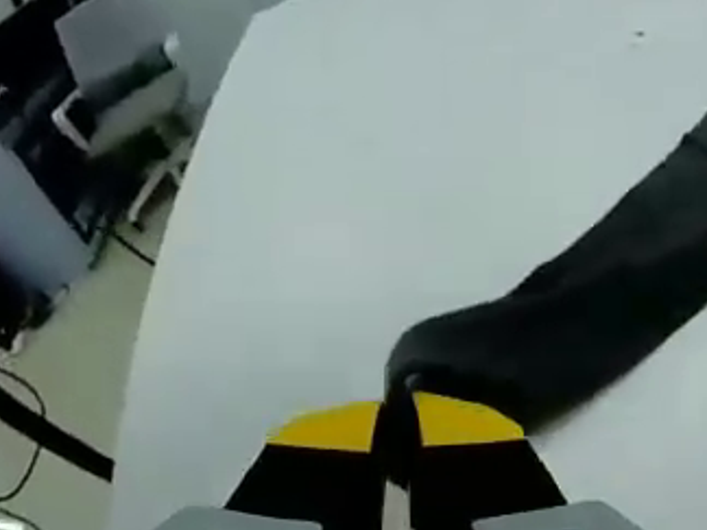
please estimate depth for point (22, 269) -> approximately 166.8 cm
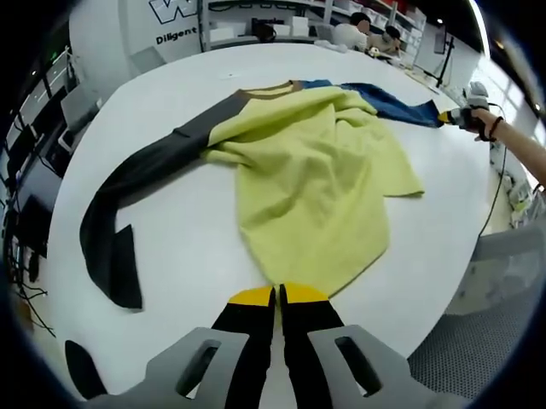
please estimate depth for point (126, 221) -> approximately 15.0 cm
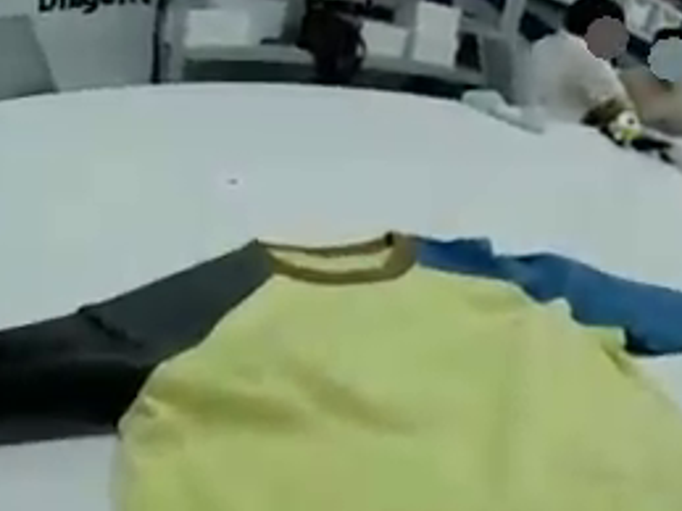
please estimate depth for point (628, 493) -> approximately 25.6 cm
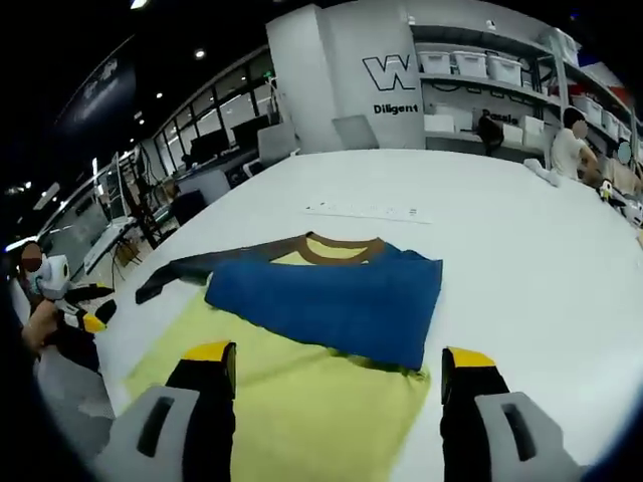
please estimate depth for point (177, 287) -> approximately 33.1 cm
